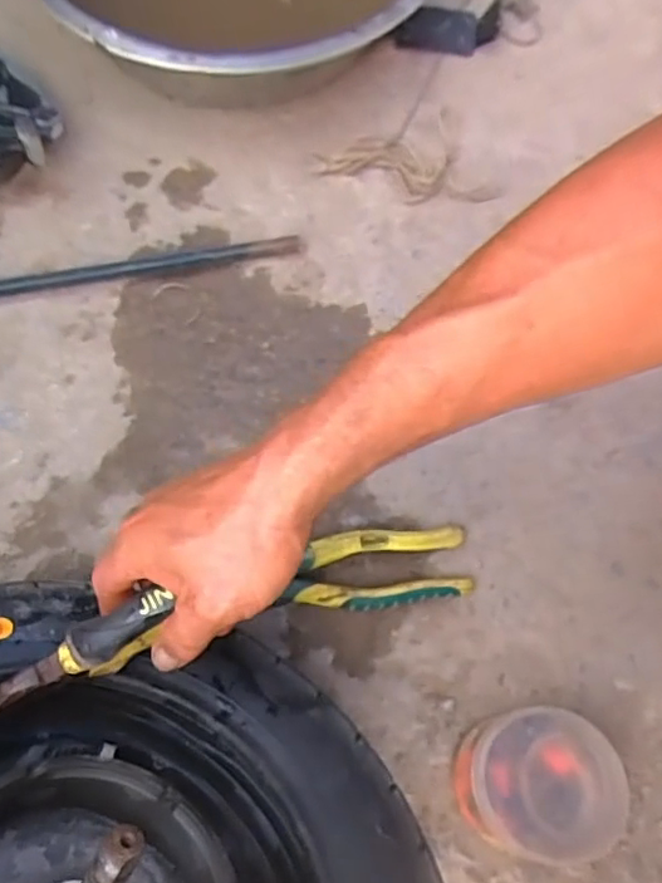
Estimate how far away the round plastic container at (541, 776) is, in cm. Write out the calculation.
Edge pixels: (452, 786), (628, 786)
Physical size ≈ 10.7 cm
Apparent size = 628 - 452 = 176 px
Focal length ≈ 720 px
Depth = focal length × physical size / apparent size = 720 × 10.7 / 176 = 43.8 cm
